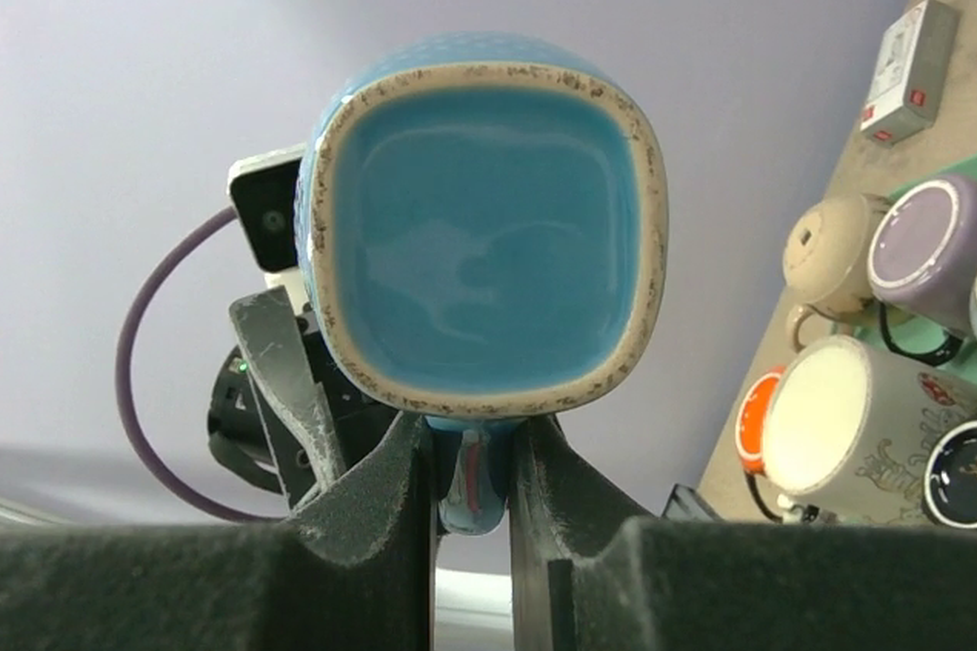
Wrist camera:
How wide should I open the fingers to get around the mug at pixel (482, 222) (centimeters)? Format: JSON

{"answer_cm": 5.4}

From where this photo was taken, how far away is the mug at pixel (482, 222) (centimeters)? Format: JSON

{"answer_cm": 9.3}

